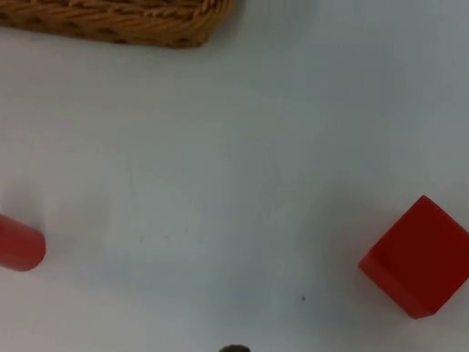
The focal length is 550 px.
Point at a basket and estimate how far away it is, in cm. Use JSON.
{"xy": [123, 24], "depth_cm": 35.2}
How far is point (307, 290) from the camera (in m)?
0.358
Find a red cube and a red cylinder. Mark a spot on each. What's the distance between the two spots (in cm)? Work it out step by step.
Red cube: pixel (424, 256), depth ≈ 31.0 cm
Red cylinder: pixel (11, 243), depth ≈ 32.5 cm
Offset across the image ≈ 23.6 cm
Depth offset = 32.5 - 31.0 = 1.5 cm
Total distance = sqrt(offset across the image^2 + depth offset^2) = sqrt(23.6^2 + 1.5^2) = 23.6 cm
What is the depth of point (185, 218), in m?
0.371
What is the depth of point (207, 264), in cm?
36.4
